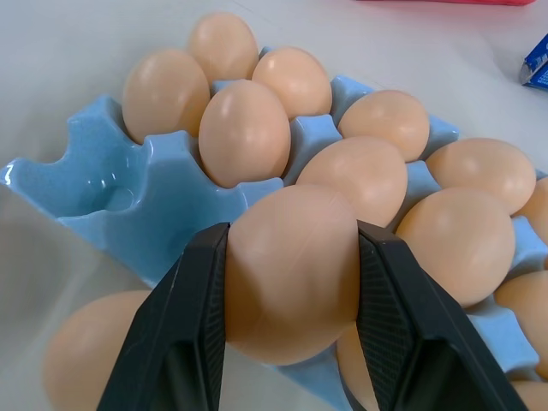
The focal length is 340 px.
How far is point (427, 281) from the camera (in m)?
0.065
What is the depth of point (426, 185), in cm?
14.9
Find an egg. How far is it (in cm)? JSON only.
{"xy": [292, 271], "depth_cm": 7.6}
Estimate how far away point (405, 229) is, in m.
0.142
